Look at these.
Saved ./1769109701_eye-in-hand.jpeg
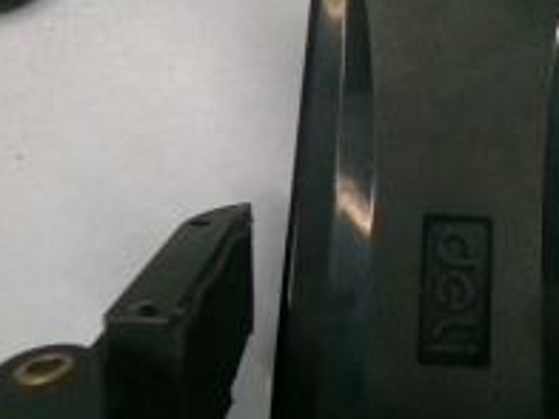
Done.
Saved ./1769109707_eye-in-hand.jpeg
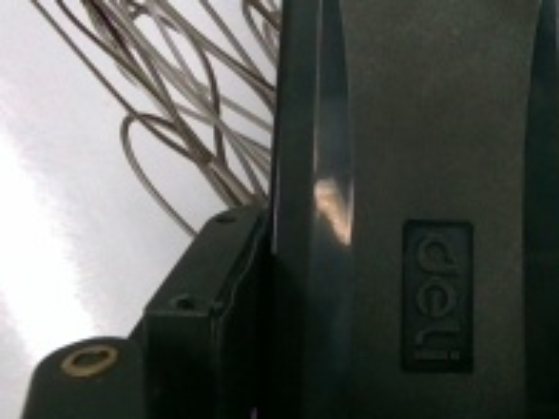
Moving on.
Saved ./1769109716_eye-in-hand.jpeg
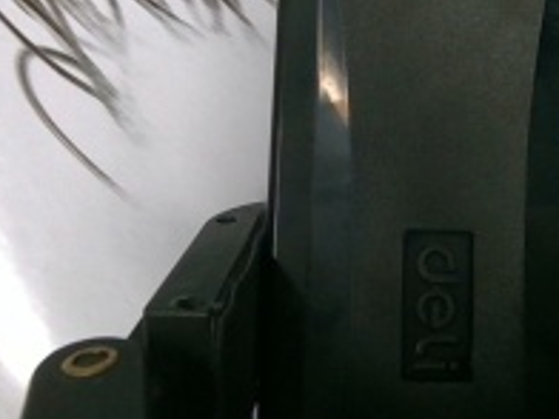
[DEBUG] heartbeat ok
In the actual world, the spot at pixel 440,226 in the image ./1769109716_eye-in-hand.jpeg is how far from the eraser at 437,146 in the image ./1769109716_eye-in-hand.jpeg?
0.010m
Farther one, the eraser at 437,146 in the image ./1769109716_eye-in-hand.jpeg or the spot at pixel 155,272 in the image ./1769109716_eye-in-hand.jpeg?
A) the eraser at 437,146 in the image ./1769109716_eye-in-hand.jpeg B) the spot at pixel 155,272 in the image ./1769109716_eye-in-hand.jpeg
B
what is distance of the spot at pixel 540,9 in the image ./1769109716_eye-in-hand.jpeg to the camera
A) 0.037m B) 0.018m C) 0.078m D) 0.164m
C
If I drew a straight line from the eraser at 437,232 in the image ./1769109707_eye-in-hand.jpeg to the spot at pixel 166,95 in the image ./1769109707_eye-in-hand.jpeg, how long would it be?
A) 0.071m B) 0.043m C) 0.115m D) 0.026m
A
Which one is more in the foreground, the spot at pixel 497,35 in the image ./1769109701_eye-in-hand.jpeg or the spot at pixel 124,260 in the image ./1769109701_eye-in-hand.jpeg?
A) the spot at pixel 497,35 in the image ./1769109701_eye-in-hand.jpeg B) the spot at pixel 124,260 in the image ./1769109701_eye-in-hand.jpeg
A
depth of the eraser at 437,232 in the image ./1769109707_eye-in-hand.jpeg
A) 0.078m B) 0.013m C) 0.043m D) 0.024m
A
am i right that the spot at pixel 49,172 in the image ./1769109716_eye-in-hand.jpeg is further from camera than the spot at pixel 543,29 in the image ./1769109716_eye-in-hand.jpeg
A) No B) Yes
B
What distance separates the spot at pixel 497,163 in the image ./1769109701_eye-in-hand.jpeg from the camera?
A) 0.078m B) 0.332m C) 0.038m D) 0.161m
A
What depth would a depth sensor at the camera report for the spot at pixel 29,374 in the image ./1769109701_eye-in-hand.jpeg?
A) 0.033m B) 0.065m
B
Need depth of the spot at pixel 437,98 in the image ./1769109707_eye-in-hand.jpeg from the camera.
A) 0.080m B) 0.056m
A
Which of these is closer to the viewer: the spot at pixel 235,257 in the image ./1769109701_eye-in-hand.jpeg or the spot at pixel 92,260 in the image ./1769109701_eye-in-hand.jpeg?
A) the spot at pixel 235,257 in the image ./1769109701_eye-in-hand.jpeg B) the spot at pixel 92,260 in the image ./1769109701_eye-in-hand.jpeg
A
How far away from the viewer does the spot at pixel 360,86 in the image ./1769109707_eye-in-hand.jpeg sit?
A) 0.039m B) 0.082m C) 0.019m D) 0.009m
B
